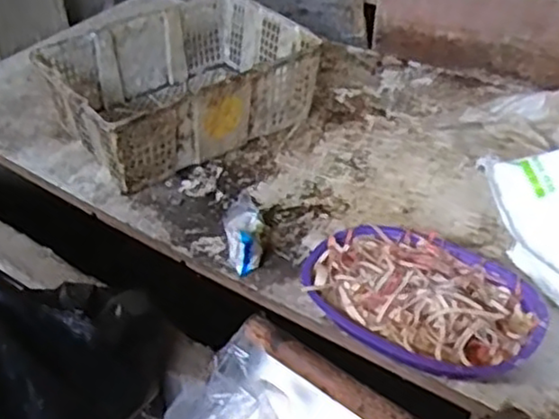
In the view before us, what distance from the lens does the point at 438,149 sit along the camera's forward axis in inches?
51.92

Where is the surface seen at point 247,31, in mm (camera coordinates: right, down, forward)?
(-71, -386, 1515)

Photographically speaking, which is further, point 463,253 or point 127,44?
point 127,44

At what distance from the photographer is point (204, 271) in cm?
108.7

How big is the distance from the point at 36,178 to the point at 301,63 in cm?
55.2

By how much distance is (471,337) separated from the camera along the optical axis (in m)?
0.87

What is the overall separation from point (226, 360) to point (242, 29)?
3.613ft

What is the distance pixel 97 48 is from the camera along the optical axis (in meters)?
1.38

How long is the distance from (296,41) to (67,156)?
1.675 ft

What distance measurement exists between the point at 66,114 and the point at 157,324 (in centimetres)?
59.8

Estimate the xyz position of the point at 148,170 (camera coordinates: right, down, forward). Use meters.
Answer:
(-0.237, -0.071, 1.229)

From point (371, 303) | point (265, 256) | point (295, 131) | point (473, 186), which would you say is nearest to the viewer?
point (371, 303)

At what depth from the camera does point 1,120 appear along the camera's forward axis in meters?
1.44

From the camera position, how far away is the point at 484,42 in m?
1.52

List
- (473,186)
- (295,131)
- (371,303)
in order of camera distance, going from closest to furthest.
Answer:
(371,303), (473,186), (295,131)

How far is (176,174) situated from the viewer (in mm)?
1274

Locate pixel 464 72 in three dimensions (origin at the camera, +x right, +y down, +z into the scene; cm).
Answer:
(38.6, -28.9, 154.8)

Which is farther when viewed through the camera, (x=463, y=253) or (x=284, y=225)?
(x=284, y=225)

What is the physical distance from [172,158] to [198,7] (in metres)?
0.42

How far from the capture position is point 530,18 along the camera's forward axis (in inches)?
57.45

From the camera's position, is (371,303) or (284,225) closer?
(371,303)

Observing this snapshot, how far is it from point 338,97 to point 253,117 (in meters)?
0.24

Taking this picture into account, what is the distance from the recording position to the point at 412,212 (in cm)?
118.6
